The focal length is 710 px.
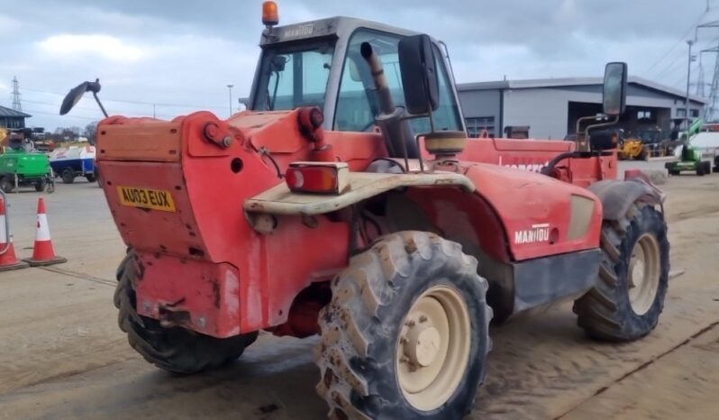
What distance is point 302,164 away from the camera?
316 centimetres

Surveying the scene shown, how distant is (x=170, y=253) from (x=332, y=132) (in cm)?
112

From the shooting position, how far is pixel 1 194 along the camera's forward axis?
8523 mm

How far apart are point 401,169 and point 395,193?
0.22 meters

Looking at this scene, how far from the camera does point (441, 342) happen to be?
3.66m

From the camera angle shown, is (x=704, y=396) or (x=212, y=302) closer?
(x=212, y=302)

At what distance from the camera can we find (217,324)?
127 inches

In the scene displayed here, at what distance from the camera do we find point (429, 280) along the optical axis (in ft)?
11.1

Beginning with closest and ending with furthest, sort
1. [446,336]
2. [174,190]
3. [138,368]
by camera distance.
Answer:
[174,190] → [446,336] → [138,368]

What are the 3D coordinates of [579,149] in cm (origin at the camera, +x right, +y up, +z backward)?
(180, 50, -582)

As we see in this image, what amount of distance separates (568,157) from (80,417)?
3785mm

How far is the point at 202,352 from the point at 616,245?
9.47 ft

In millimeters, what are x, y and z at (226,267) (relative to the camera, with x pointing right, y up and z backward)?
(-589, -254, -3168)

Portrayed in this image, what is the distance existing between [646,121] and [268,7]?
59.3 meters

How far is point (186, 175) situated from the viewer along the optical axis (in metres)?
2.99

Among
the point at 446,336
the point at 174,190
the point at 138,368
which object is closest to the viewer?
the point at 174,190

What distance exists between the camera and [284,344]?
17.2 feet

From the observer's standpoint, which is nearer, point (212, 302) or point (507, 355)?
point (212, 302)

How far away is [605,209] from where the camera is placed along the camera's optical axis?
502 centimetres

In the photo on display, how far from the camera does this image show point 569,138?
7883mm

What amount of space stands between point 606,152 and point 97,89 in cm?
432

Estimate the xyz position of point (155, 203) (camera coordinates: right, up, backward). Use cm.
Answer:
(-92, 3, -322)
